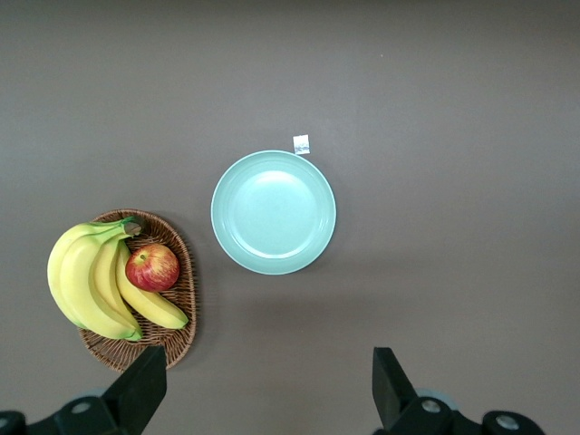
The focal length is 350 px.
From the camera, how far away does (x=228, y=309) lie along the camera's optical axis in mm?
601

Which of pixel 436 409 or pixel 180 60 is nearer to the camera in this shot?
pixel 436 409

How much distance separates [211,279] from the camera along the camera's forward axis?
0.598 metres

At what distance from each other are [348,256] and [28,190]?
0.561m

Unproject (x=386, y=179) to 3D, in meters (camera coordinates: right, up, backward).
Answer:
(0.150, 0.067, -0.563)

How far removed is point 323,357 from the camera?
0.599 m

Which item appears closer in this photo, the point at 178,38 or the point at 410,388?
the point at 410,388

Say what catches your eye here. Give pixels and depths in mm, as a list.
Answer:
- small white tag (301,143): 564 mm

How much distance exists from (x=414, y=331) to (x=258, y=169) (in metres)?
0.372

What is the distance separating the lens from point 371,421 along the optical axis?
1.989 ft

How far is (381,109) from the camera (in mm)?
553

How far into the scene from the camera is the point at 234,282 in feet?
1.953

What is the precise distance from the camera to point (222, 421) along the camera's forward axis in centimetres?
62.2

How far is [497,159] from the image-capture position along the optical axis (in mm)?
549

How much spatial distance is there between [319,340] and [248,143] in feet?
1.146

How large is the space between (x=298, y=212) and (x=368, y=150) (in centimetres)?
14.9

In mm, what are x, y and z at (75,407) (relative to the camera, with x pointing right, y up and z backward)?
(-64, -54, -102)

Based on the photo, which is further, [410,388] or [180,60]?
[180,60]
